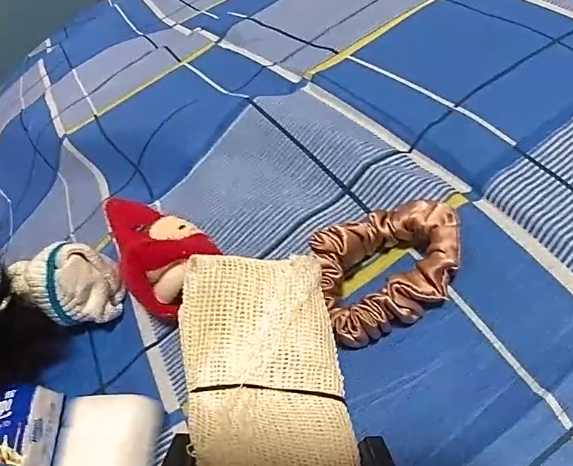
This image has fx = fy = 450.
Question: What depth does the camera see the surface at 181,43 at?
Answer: around 44.8 cm

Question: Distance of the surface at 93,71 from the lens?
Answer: around 46.1 cm

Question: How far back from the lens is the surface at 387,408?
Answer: around 15.9 cm

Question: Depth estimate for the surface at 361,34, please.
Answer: around 31.7 cm

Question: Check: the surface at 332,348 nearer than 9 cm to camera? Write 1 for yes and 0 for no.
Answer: 0

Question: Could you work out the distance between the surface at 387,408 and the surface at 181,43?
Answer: around 42.4 cm

